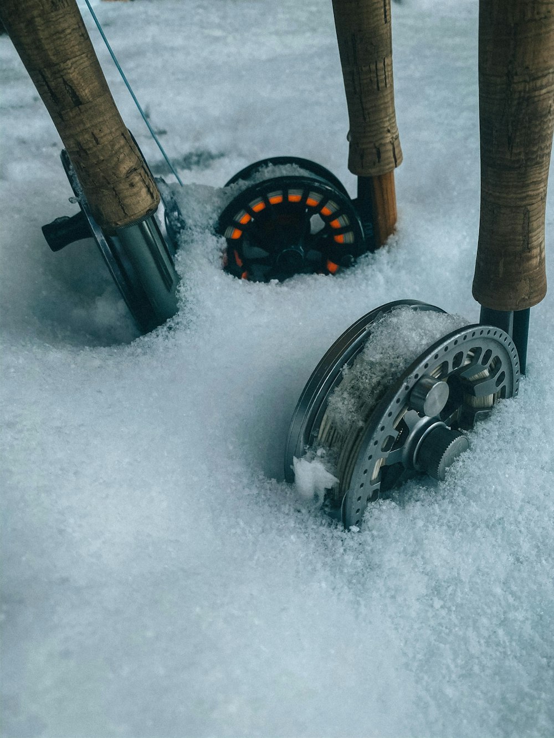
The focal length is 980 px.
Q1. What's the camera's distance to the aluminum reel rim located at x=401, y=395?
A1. 39.3 centimetres

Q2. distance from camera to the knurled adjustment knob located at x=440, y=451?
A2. 41.3 centimetres

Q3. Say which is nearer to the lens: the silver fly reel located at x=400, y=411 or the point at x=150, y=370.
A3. the silver fly reel located at x=400, y=411

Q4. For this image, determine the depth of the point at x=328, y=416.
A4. 41.4 centimetres

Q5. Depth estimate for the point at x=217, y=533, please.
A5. 41.1 centimetres

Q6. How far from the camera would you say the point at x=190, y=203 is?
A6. 52.7 centimetres

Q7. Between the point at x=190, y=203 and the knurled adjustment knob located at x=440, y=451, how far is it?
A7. 20.4 centimetres

